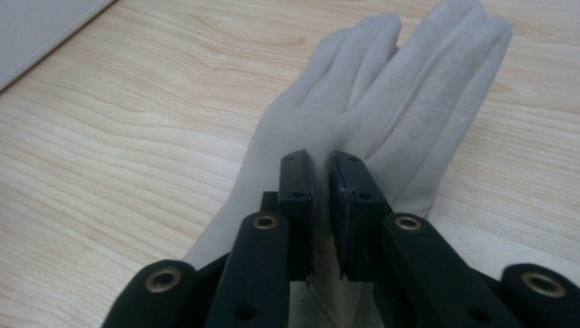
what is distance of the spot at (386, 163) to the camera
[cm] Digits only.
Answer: 9.8
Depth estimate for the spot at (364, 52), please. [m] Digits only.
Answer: 0.129
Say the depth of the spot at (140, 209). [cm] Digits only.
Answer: 14.9
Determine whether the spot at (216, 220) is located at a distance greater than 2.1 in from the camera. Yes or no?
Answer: yes
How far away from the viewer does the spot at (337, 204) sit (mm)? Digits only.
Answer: 85
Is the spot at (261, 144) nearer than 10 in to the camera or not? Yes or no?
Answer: yes
